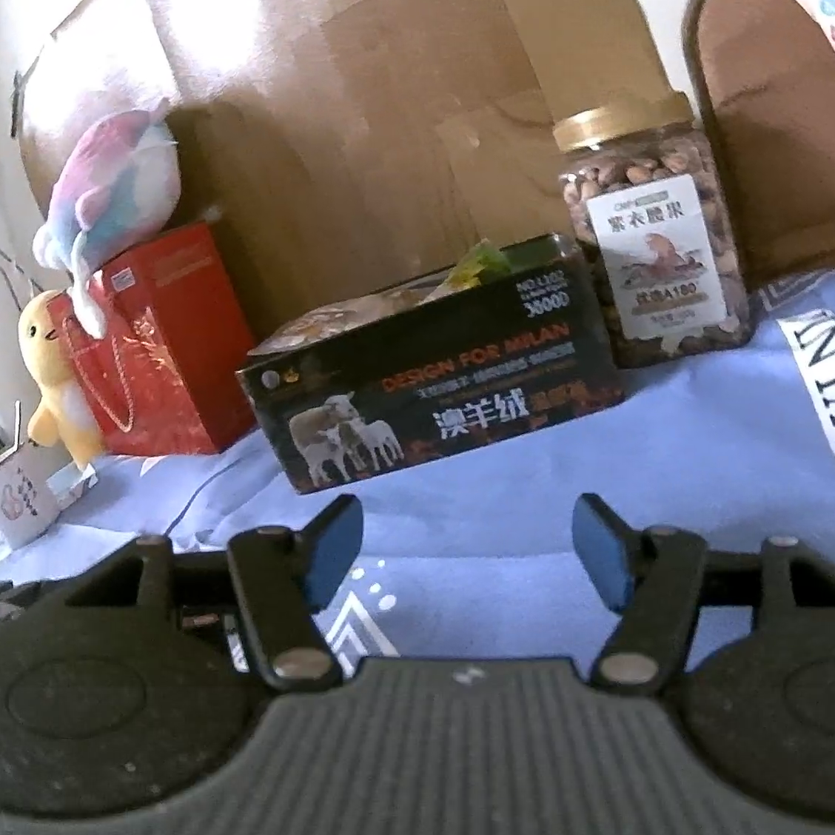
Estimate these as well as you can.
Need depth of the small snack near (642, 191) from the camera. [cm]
26.9 centimetres
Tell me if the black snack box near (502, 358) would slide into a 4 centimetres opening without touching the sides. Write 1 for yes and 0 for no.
0
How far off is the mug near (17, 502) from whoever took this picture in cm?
39.9 centimetres
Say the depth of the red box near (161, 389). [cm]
43.8 centimetres
